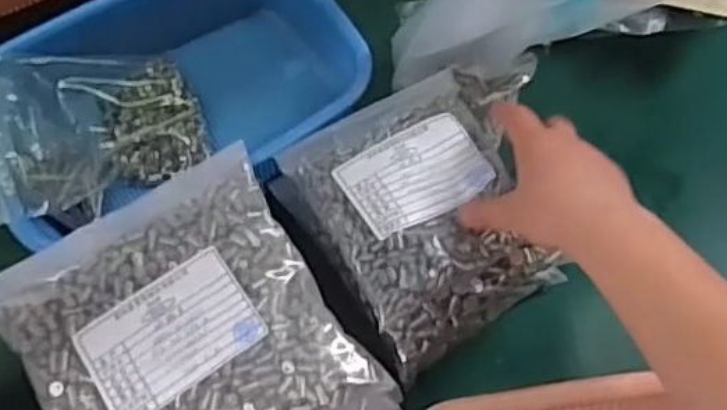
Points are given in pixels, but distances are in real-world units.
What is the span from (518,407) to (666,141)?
28.0cm

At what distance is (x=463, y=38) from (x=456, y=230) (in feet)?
0.46

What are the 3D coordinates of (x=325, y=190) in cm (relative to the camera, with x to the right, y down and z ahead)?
(-2.6, -1.2, 57.7)

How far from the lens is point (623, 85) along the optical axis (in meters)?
0.67

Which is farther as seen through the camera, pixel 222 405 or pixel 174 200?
pixel 174 200

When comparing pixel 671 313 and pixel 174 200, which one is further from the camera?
pixel 174 200

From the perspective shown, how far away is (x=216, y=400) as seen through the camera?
19.97 inches

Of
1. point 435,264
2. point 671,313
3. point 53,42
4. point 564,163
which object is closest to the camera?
point 671,313

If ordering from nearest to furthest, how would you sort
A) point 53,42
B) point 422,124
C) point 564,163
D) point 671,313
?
point 671,313 < point 564,163 < point 422,124 < point 53,42

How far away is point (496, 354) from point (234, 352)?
19.5 cm

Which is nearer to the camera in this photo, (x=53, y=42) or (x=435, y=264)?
(x=435, y=264)

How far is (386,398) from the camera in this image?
1.804 ft

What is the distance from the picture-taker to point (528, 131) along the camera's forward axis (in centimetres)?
51.4

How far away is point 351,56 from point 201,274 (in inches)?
8.43

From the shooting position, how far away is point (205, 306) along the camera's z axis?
525mm

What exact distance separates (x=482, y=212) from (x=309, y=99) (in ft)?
0.74

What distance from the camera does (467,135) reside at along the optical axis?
1.890 feet

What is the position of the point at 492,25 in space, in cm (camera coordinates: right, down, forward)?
(9.2, -12.7, 55.9)

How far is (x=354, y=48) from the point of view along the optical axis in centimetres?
63.4

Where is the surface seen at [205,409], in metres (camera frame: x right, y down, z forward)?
(-0.092, 0.119, 0.506)

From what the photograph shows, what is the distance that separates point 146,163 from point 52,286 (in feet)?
0.50

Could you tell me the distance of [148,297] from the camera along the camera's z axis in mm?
529

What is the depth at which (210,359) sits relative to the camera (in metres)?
0.51
